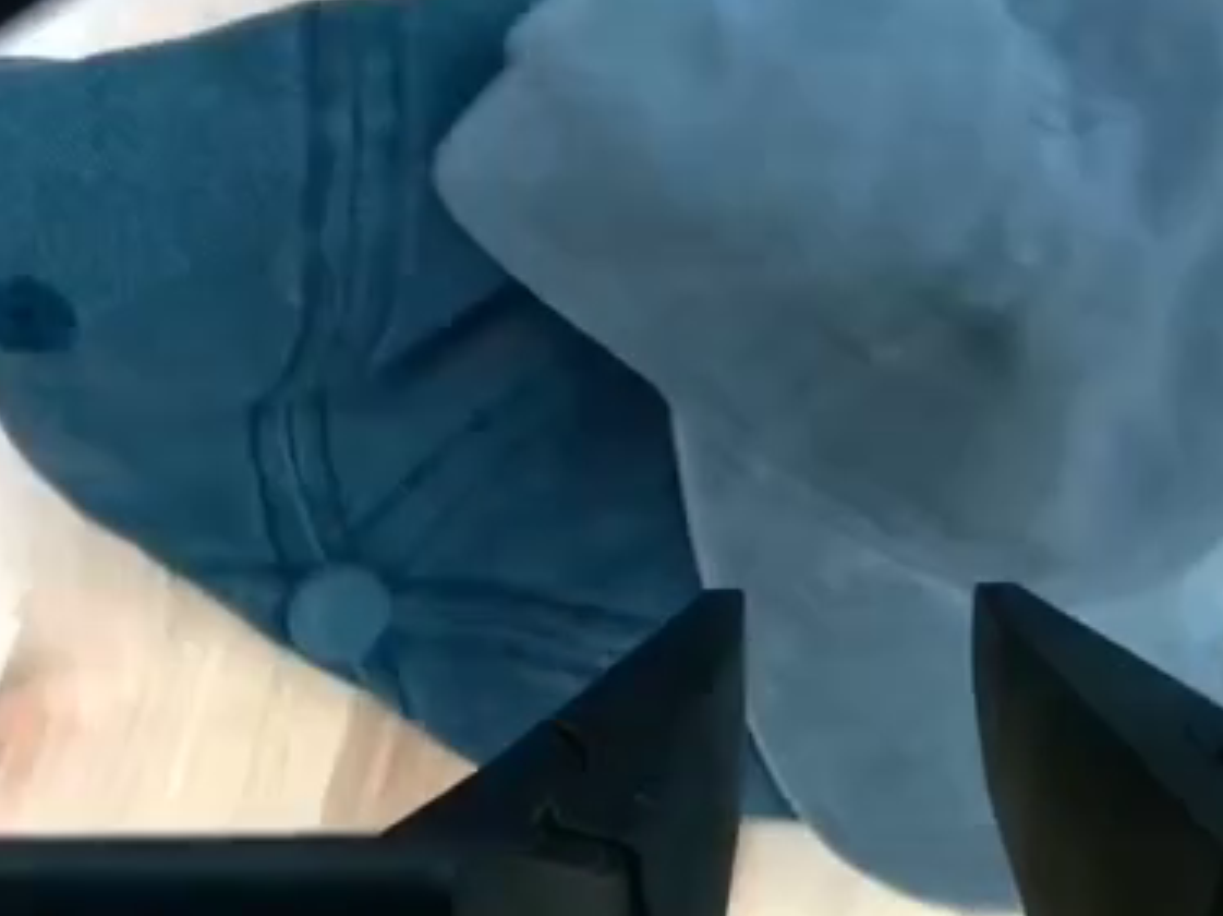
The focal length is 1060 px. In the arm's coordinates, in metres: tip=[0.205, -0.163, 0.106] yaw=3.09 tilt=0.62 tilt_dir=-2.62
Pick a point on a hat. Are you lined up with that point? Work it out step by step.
Hat: at (995, 188)
Spot straight below the gripper: (641, 574)
Offset right in the picture ≈ 0.030 m
Offset up in the picture ≈ 0.053 m
Picture right, in the arm's axes = (cos(yaw), sin(yaw)) = (cos(3.09), sin(3.09)) = (-0.999, 0.052)
Picture up, in the arm's axes = (-sin(yaw), cos(yaw)) = (-0.052, -0.999)
Move = offset right · picture right + offset up · picture up = 0.030 · (-0.999, 0.052) + 0.053 · (-0.052, -0.999) = (-0.033, -0.051) m
Target = tip + move = (0.205, -0.163) + (-0.033, -0.051) = (0.172, -0.214) m
Length of the move = √((-0.033)² + (-0.051)²) = 0.061 m
Lined up (within 0.02 m)? 0.061 ≥ 0.02, so no
